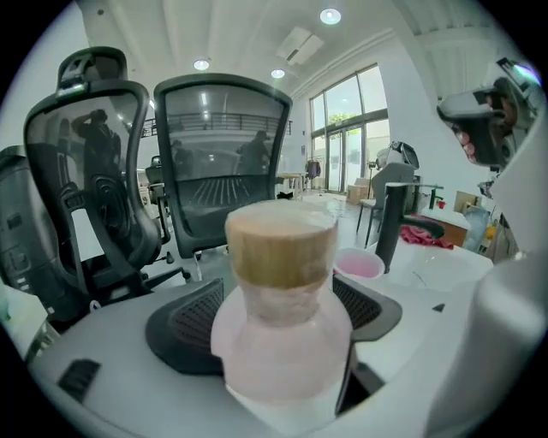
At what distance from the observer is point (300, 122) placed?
15.728ft

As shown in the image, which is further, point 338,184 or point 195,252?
point 338,184

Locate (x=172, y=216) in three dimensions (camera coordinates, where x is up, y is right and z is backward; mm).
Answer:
(4, -374, -400)

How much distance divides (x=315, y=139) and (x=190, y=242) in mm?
5837

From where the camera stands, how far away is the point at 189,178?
1.347 ft

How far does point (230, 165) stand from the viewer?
0.455 metres

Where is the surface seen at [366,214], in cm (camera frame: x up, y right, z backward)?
(5.2, 171.0, -211.5)

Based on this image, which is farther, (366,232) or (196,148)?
(366,232)

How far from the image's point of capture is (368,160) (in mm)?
3245

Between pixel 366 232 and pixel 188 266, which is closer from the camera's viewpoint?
pixel 188 266

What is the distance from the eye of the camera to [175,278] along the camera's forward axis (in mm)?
857

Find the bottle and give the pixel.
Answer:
(282, 317)

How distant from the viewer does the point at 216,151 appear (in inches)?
15.73

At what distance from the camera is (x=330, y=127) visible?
402.1 centimetres

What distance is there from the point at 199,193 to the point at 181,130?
23.0cm

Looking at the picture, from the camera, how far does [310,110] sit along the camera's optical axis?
177.09 inches

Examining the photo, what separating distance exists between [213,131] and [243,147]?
0.399ft

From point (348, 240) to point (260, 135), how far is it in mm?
1344
